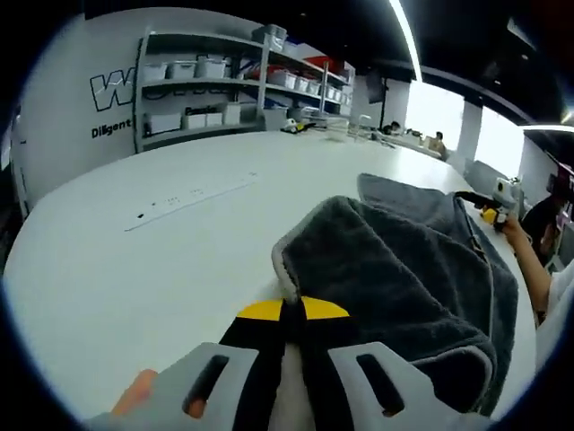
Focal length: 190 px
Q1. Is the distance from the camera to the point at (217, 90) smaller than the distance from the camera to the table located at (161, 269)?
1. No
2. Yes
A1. 1

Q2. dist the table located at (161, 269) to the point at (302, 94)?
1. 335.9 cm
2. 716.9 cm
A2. 1

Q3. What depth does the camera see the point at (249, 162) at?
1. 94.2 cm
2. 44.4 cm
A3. 2

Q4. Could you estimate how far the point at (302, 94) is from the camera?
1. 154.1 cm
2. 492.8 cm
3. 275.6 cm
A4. 3

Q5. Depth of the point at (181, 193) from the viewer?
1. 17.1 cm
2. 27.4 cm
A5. 2

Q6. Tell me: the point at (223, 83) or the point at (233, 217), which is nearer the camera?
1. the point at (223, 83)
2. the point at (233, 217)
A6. 2

